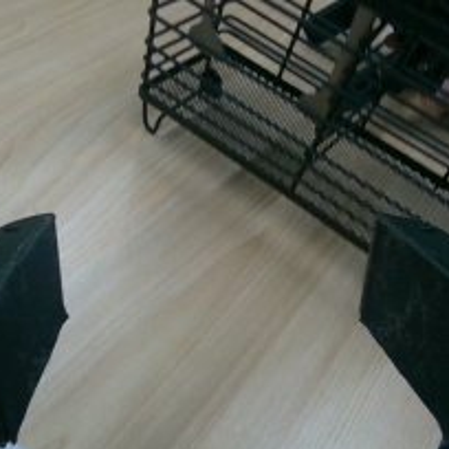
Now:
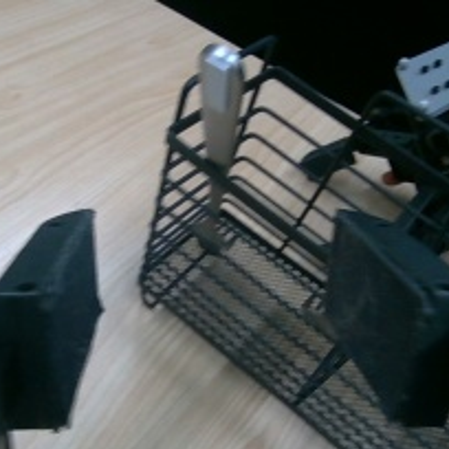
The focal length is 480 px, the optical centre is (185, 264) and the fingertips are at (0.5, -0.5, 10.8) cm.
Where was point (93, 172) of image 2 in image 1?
[97, 30]
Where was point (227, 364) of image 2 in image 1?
[232, 175]
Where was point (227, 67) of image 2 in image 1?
out of view
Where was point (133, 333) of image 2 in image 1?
[135, 151]
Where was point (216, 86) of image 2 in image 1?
out of view
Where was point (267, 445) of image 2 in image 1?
[266, 243]
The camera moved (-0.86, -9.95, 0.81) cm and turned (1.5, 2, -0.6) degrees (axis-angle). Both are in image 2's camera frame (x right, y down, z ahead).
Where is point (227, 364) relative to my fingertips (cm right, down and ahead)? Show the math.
In image 1: (232, 175)
Lens distortion: small
Corrected for the turn = (232, 175) rotated by (-1.5, -2, 0.6) degrees = (216, 189)
Shift in y = 189 - 364 = -175 px
Pixels from centre = 189 - 264 = -75 px
Depth = (focal length * move down - pixels from centre * move ahead) / shift = (480 * (-9.95) - (-75) * 0.81) / (-175) = (-4776 - (-60.75)) / (-175) = -4715.25 / (-175) = 26.9 cm
Right of the camera = (x - centre x) * depth / focal length = (227 - 185) * 26.9 / 480 = 2.4 cm
Down from the camera = (y - centre y) * depth / focal length = (364 - 264) * 26.9 / 480 = 5.6 cm
From the fingertips = (right, down, depth) - fingertips = (2.4, 5.6, 26.9) - (0.5, -0.5, 10.8) = (1.9, 6.1, 16.1) cm
Between the fingers? no
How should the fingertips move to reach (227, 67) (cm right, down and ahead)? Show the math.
In image 1: out of view, so can't triangulate
Depth ≈ 11.7 cm
Right of the camera = (x - centre x) * depth / focal length = (227 - 185) * 11.7 / 480 = 1.0 cm
Down from the camera = (y - centre y) * depth / focal length = (67 - 264) * 11.7 / 480 = -4.8 cm
From the fingertips = (right, down, depth) - fingertips = (1.0, -4.8, 11.7) - (0.5, -0.5, 10.8) = (0.5, -4.3, 0.9) cm
Between the fingers? no
